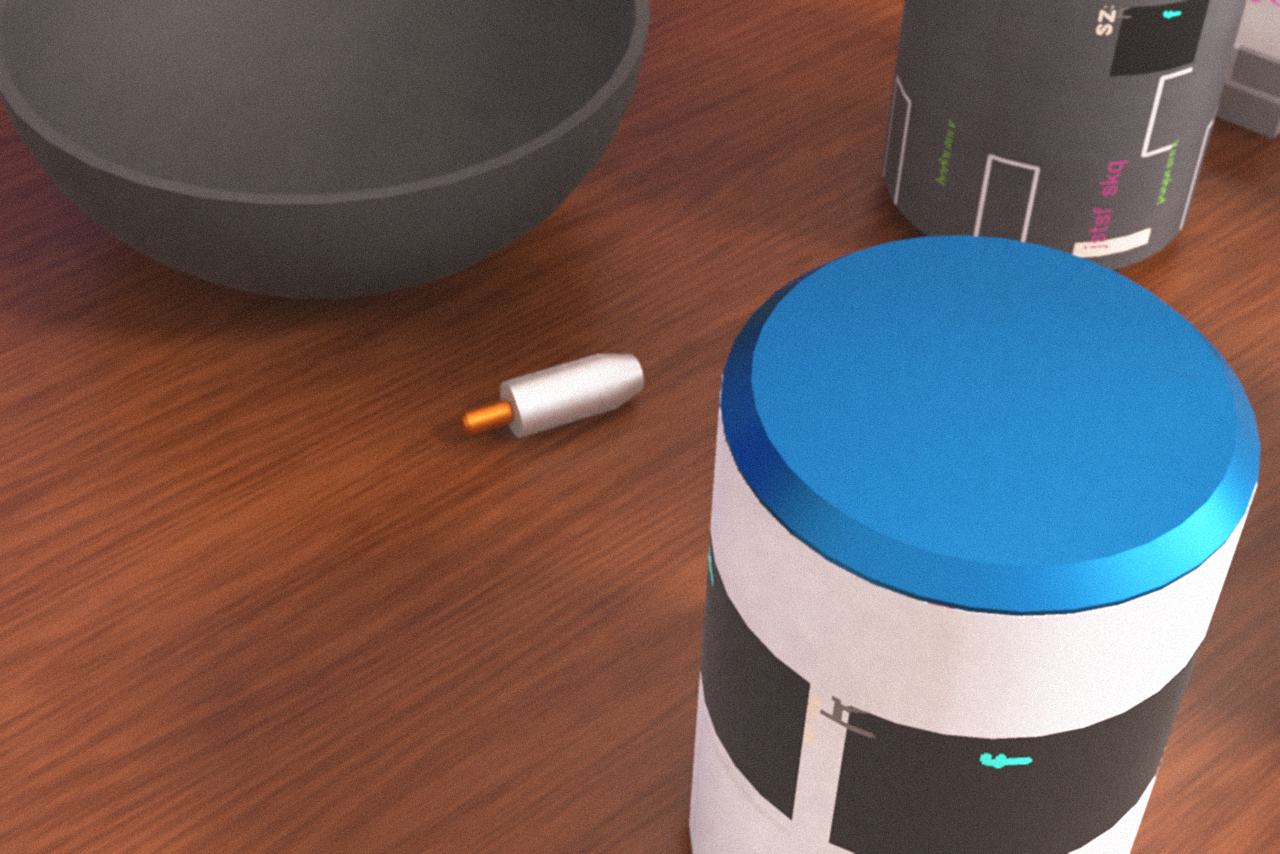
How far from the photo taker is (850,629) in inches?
10.13

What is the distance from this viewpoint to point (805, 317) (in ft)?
0.92

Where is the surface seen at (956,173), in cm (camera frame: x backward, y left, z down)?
(-44.3, -7.1, -5.7)

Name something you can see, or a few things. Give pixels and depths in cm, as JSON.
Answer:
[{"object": "plug", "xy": [558, 395], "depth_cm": 41.1}]

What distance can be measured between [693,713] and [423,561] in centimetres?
6.4

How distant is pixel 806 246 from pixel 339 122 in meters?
0.12

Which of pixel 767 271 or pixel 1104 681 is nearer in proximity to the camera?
pixel 1104 681

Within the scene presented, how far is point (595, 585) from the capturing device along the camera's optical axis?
0.39 m

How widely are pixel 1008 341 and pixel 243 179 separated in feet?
0.82

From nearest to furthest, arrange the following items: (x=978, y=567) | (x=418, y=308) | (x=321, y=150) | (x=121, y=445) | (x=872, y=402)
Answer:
(x=978, y=567) < (x=872, y=402) < (x=121, y=445) < (x=418, y=308) < (x=321, y=150)

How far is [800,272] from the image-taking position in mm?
459

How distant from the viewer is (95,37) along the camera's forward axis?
1.538 feet

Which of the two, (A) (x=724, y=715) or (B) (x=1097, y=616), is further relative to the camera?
(A) (x=724, y=715)

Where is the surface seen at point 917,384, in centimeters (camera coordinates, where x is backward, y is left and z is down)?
(-26.9, -3.8, -0.6)

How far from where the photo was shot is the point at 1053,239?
443 mm

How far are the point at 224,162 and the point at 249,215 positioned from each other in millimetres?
95

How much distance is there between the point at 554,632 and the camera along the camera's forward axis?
0.38 meters

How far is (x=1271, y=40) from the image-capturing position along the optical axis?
0.49 meters
